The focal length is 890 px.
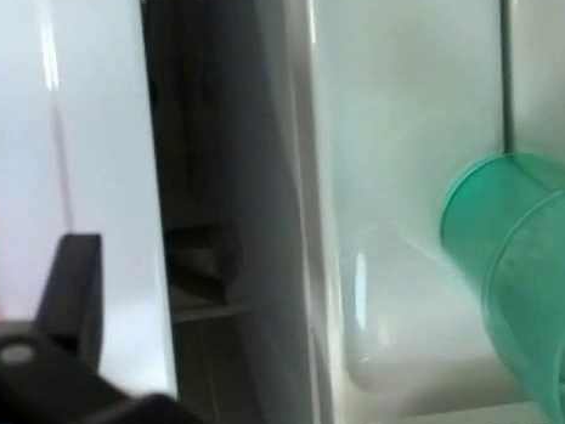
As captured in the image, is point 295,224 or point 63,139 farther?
point 295,224

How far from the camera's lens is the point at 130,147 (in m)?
0.370

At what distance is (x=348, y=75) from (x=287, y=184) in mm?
72

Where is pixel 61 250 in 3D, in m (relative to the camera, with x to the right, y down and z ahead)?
(-0.037, 0.006, 0.145)

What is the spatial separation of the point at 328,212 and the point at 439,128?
2.32 inches

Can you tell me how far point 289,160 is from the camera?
0.413 meters

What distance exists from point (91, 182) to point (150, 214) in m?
0.028

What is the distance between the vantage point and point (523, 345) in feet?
0.981

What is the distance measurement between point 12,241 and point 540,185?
0.213 m

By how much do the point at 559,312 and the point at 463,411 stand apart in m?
0.140

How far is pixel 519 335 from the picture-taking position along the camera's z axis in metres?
0.303

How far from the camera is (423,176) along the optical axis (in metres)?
0.396

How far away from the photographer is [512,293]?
0.310 metres

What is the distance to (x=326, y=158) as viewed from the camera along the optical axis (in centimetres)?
38.6

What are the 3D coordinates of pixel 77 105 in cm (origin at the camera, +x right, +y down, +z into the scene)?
(-8.5, -4.4, 36.1)

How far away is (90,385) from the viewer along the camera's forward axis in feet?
0.349

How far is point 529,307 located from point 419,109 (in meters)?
0.117

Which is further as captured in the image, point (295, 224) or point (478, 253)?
point (295, 224)

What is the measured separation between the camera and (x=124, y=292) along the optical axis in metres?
0.385

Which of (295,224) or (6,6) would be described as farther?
(295,224)

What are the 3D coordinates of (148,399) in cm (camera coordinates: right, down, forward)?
(-1.5, 2.1, 9.8)
